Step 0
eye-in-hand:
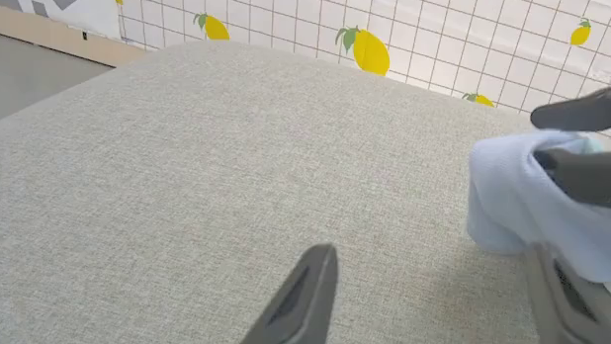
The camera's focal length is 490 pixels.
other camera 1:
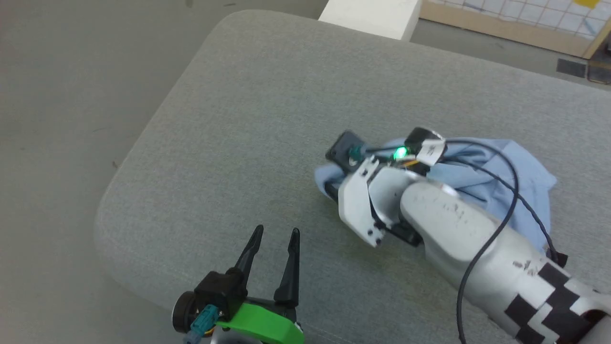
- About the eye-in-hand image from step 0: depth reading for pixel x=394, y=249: 26.4 cm
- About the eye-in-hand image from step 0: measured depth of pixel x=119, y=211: 28.9 cm
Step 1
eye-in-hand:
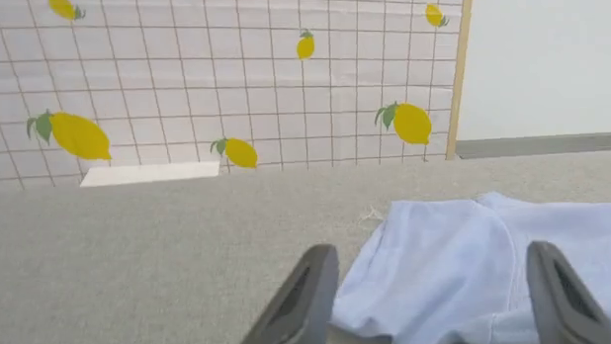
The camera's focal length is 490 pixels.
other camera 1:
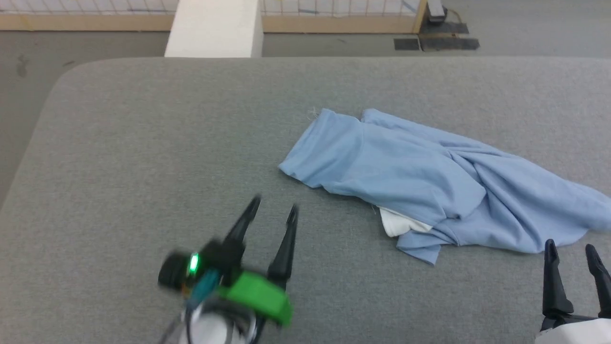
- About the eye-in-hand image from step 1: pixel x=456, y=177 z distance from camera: 42.5 cm
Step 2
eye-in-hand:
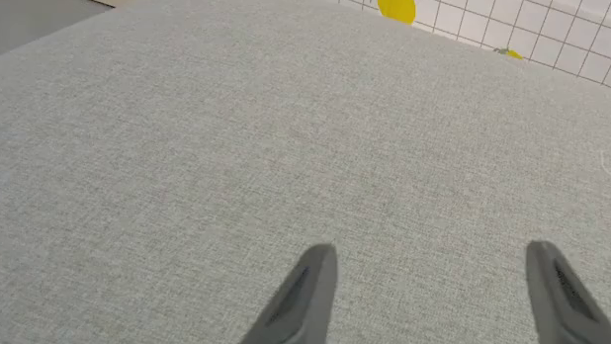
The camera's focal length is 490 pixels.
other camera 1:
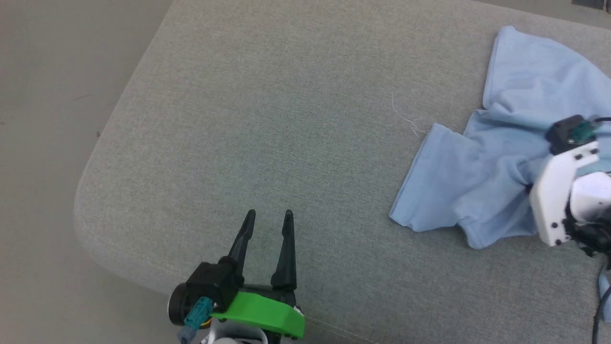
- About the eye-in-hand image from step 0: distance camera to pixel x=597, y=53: 83.6 cm
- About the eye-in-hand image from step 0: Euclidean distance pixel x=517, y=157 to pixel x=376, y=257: 11.2 cm
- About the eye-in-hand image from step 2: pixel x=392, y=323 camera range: 18.8 cm
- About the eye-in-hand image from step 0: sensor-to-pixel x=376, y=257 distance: 25.9 cm
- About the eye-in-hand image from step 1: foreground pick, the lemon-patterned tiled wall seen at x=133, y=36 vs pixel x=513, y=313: pixel x=513, y=313
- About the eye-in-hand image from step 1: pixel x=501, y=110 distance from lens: 116.9 cm
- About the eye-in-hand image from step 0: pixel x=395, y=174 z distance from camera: 32.7 cm
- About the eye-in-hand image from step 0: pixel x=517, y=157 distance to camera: 16.7 cm
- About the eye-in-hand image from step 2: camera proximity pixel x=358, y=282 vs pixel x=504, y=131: pixel x=358, y=282
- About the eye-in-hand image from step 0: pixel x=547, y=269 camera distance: 8.5 cm
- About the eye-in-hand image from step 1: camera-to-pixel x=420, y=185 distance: 41.1 cm
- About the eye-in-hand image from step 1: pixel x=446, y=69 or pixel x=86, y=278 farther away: pixel x=446, y=69
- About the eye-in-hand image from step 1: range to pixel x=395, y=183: 41.5 cm
